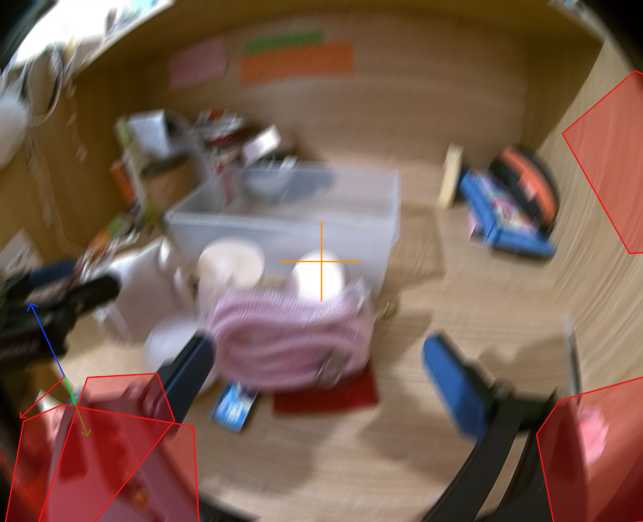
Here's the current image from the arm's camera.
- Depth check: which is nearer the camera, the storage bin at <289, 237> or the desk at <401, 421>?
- the desk
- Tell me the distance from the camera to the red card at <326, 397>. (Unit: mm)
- 167 mm
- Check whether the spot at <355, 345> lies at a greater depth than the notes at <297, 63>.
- no
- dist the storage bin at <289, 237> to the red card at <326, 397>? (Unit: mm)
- 152 mm
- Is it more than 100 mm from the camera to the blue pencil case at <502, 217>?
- yes
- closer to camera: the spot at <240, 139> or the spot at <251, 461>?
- the spot at <251, 461>
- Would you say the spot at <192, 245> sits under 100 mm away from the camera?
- no
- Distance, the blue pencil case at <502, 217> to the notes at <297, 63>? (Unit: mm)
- 400 mm
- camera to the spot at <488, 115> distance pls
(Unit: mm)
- 293 mm
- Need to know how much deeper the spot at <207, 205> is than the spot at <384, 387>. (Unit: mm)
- 147 mm
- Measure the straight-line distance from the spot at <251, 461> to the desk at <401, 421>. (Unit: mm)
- 113 mm
